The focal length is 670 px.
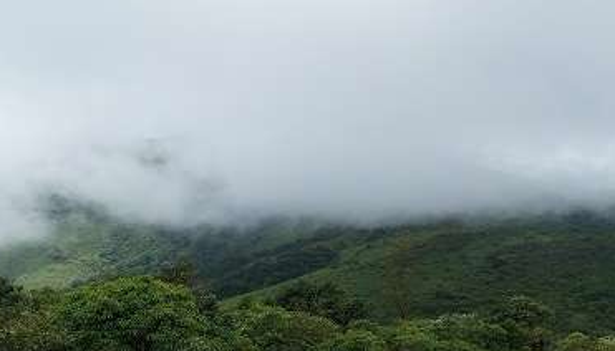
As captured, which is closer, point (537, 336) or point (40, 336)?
point (40, 336)

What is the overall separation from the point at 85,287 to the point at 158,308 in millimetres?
4048

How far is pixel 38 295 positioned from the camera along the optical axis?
119 ft

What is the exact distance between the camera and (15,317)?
15.8 m

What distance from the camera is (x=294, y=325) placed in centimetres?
3444

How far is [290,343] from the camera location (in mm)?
32979

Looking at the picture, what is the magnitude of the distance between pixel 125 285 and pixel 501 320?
112ft

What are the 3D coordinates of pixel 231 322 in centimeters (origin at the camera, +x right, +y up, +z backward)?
(-368, -703, -3153)

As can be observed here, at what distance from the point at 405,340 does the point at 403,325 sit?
314 inches

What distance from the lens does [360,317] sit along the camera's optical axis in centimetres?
6241

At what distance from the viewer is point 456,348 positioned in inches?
1411

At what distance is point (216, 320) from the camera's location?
28.1 meters

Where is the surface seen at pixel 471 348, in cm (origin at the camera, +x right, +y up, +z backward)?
(867, -926, -3620)

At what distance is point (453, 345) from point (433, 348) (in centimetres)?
117

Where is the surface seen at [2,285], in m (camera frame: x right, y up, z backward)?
(-19.00, -6.85, -39.87)

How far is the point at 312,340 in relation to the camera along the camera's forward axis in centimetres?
3383

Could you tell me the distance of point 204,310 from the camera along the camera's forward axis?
1143 inches

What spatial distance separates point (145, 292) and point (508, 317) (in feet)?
119

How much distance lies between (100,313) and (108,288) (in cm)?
127
